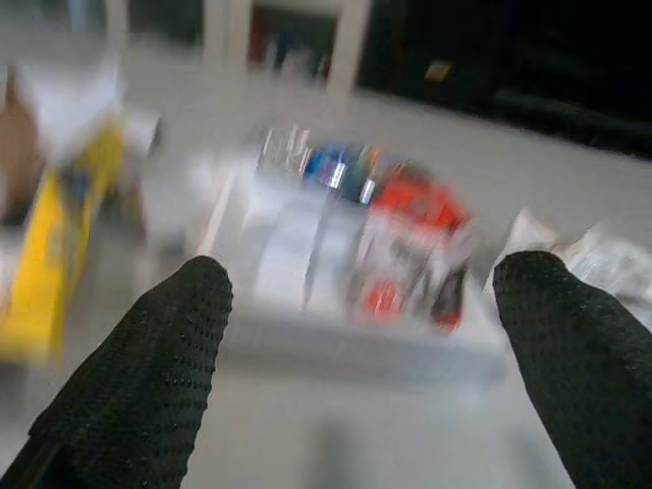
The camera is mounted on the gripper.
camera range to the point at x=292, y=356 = 204 millimeters
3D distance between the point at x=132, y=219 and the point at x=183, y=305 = 205 millimeters
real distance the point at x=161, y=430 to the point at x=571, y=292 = 74 millimeters
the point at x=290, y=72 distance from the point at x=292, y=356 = 1062 millimeters
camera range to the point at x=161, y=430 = 64 millimeters
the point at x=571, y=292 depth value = 75 millimeters
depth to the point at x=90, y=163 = 229 millimeters
